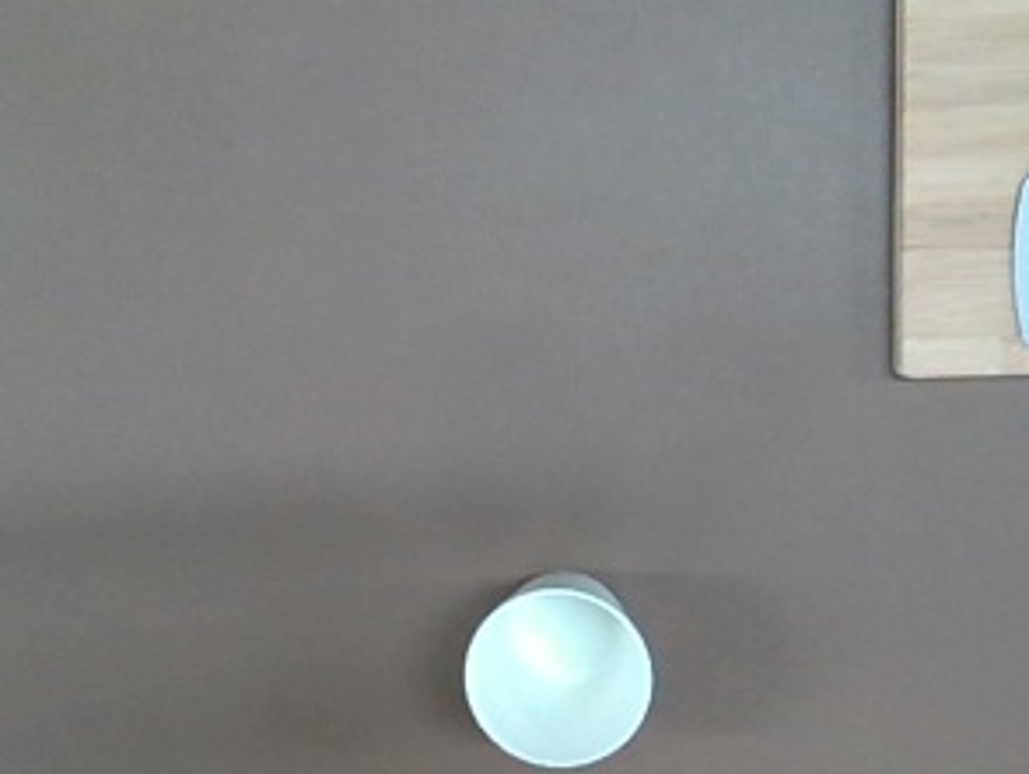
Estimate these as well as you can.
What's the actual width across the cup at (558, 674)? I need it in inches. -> The cup at (558, 674): about 3 inches.
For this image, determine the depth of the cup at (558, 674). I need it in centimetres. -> Roughly 57 centimetres from the viewpoint.
